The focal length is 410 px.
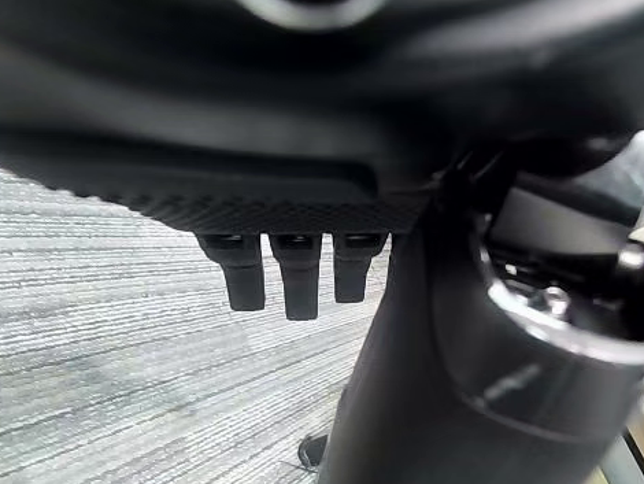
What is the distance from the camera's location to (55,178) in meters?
0.06

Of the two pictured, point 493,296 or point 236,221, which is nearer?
point 493,296

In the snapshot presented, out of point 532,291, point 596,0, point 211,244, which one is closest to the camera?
point 596,0

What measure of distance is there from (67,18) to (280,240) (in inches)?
3.01

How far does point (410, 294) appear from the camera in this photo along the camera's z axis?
0.07 metres

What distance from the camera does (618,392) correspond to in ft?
0.17

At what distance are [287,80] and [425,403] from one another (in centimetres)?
5.0

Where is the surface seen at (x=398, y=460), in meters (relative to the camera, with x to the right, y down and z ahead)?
(0.013, 0.038, 0.069)

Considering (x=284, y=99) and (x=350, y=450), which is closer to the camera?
(x=284, y=99)

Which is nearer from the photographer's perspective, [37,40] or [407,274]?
[37,40]

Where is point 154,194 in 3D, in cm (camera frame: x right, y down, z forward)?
(-2.6, -0.7, 6.8)

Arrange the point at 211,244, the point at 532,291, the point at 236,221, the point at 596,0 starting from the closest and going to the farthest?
the point at 596,0, the point at 532,291, the point at 236,221, the point at 211,244

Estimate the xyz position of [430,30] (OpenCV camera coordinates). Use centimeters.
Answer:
(1.1, -2.2, 4.4)

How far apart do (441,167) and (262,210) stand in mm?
36

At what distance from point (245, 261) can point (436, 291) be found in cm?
7.8

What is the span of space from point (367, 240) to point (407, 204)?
0.04 metres

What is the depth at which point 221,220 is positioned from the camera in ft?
0.28

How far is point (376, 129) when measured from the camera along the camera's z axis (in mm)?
54

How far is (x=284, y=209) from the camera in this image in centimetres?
8.2

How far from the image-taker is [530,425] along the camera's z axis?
0.06 m

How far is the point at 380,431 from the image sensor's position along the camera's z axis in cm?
7.2

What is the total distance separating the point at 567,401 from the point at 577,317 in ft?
0.04

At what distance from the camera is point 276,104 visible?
0.05m
